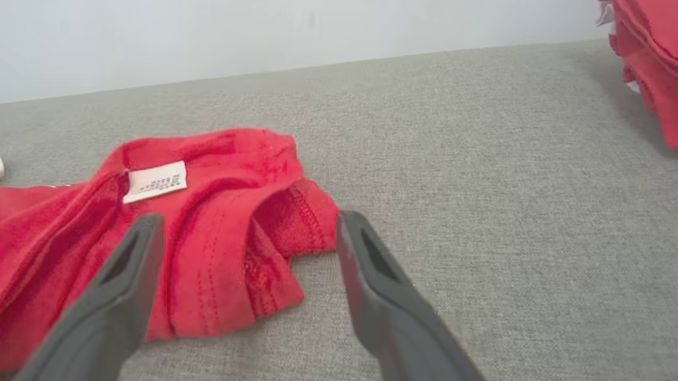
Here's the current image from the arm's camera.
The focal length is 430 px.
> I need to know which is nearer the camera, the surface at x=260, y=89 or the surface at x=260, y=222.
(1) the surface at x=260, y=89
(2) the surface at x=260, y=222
(2)
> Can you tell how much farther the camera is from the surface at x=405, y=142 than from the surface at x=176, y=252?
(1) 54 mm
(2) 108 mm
(2)
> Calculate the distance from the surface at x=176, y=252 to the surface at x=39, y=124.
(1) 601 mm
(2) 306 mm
(2)
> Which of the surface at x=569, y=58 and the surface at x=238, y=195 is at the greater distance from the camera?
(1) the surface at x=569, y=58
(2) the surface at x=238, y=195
(1)
